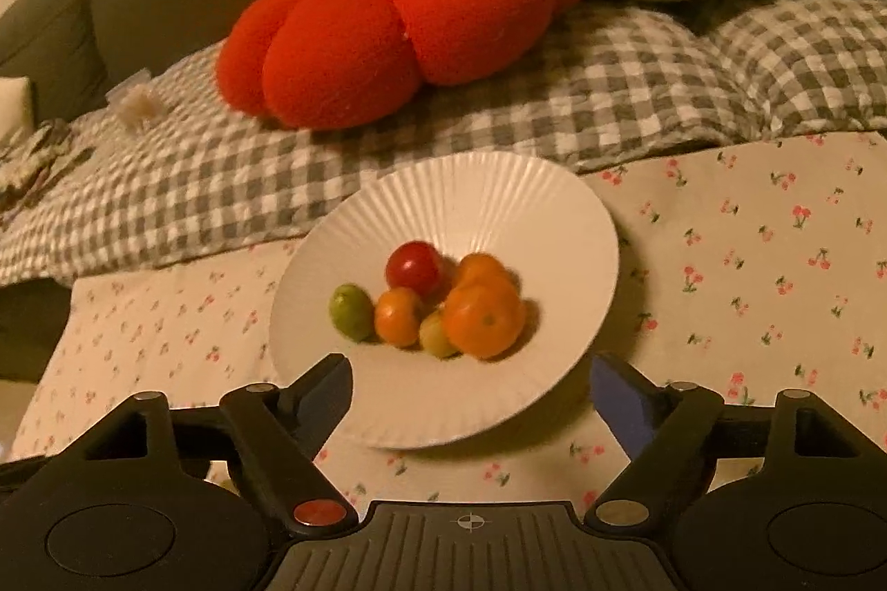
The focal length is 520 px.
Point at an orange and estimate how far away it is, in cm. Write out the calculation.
Position in the image: (396, 320)
Edge pixels: (392, 345), (402, 287)
Apparent size = sqrt((402 - 392)**2 + (345 - 287)**2) = 59 px
Real size ~ 3.4 cm
Distance from the camera = focal length * real size / apparent size = 520 * 3.4 / 59 = 30.0 cm
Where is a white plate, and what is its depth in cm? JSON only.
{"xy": [515, 208], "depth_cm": 32.9}
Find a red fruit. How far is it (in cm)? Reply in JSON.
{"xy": [416, 267], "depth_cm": 31.0}
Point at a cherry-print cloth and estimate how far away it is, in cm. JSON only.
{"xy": [796, 261], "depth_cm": 26.2}
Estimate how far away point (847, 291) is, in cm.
23.5
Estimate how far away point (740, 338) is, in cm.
24.5
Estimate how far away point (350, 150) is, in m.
0.404
